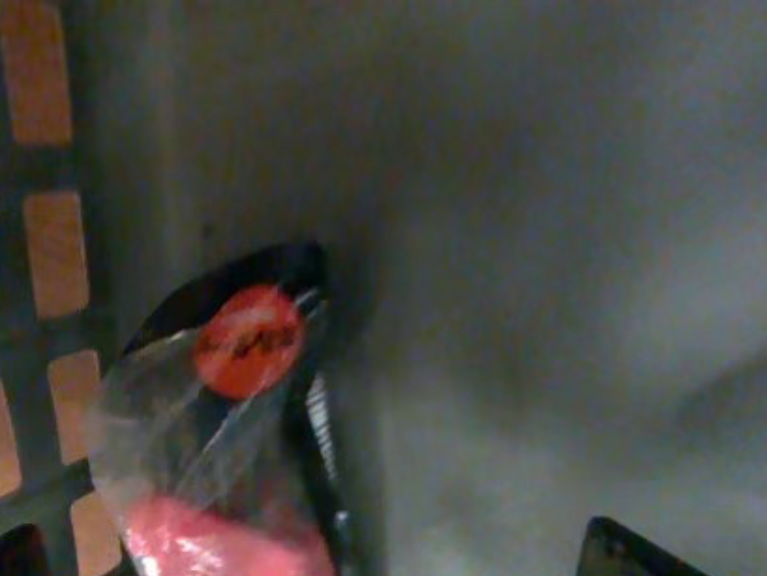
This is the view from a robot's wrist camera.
How far should the jaws open to grab the round orange sticker? No need to be exact. Say it as you would aloud.

Two centimetres

What's the z-distance of the round orange sticker from the camera? No need to be exact. Say it as you would aloud.

Eleven centimetres

